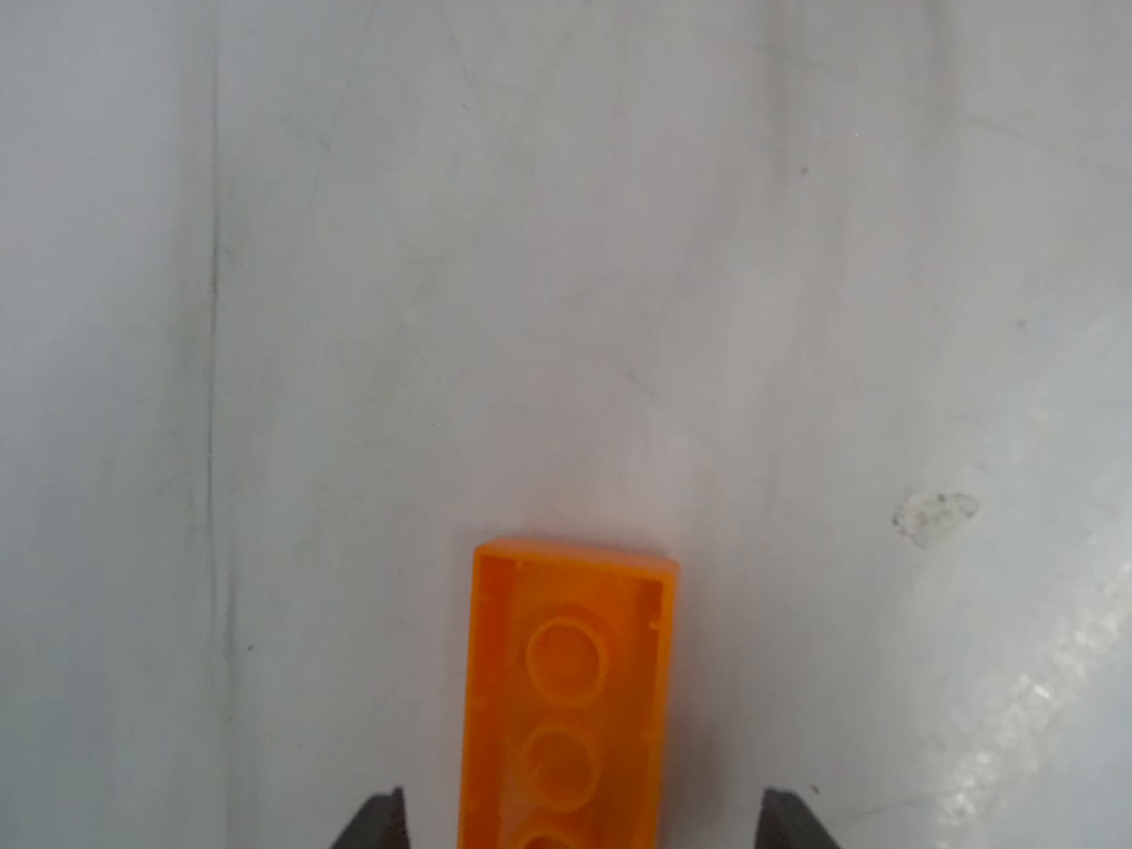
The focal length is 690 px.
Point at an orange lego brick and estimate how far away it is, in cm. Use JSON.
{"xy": [570, 607], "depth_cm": 10.8}
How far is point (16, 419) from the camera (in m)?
0.151
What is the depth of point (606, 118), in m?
0.114
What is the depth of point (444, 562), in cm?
12.6
